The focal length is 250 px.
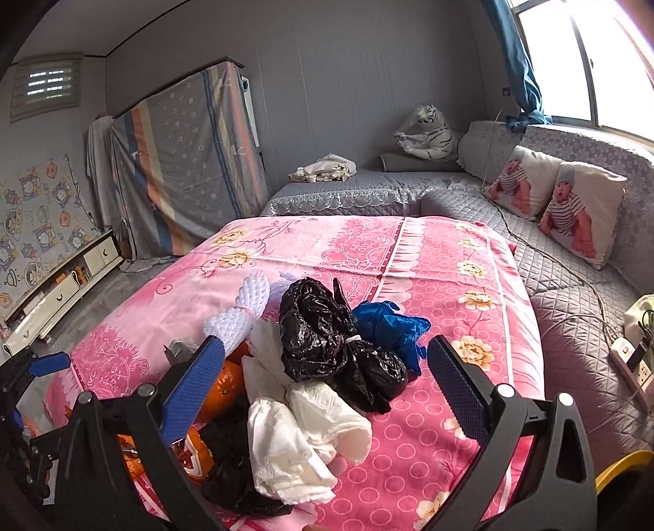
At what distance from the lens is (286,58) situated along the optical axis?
1.762 metres

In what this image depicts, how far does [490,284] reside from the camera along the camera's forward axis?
1.041 feet

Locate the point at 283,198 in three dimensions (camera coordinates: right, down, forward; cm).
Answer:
(-27.2, -41.7, 151.4)

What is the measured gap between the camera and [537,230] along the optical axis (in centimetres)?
77.4

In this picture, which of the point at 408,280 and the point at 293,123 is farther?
the point at 293,123

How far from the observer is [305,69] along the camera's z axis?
181.8 centimetres

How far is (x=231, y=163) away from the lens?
5.940ft

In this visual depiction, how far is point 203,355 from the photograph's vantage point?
0.297 ft

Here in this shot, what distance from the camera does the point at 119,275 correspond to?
2.121 metres

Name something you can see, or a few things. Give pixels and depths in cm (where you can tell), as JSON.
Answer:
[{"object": "blue bag", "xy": [388, 326], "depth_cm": 23.9}, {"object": "white bag", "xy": [302, 440], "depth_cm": 12.4}, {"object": "grey sofa", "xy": [572, 286]}, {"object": "power strip", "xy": [642, 375]}, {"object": "toy tiger", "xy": [429, 135], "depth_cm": 183.5}, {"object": "yellow-rimmed bin", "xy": [621, 469]}]

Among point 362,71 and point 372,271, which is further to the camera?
point 362,71

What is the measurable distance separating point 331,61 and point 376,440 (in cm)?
259.0

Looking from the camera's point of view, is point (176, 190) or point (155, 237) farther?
point (155, 237)

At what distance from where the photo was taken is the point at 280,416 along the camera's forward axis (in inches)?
5.80

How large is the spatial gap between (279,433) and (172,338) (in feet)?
0.906

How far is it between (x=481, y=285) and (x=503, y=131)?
1.718 meters

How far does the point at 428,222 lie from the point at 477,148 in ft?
5.434

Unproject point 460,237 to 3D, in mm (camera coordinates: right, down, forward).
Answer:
(261, -54, 441)
